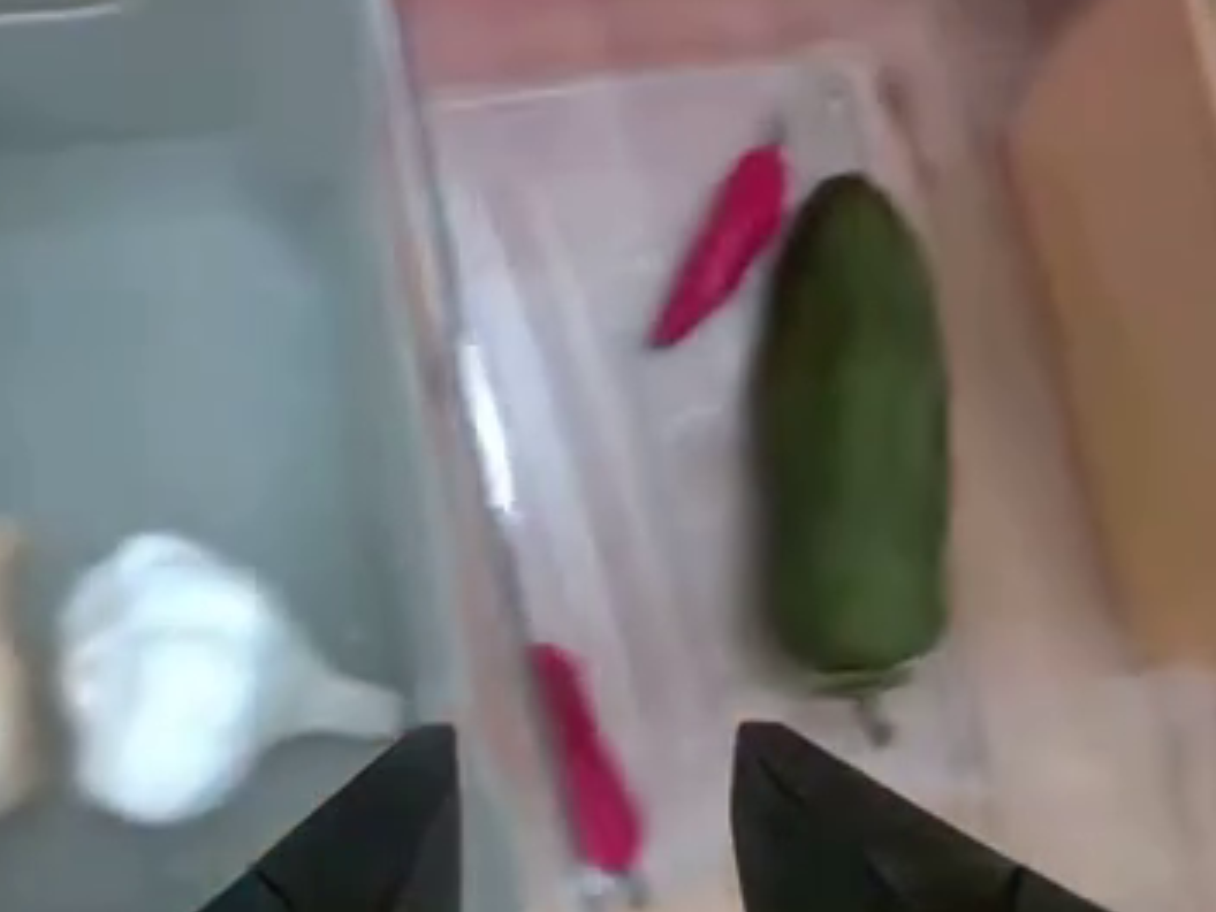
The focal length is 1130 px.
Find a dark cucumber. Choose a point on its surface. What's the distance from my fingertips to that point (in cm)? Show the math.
Where the fingertips would meet: at (599, 776), depth ~ 10.9 cm
Dark cucumber: at (855, 423), depth ~ 25.6 cm
Forward = object depth - fingertip depth = 25.6 - 10.9 = 14.7 cm
Right of the fingertips ~ 7.3 cm
Down from the fingertips ~ -5.5 cm
Distance = sqrt(forward**2 + right**2 + down**2) = sqrt(14.7**2 + 7.3**2 + (-5.5)**2) = 17.3 cm
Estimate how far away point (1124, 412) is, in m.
0.279
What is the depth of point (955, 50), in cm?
30.0
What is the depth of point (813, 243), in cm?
27.3
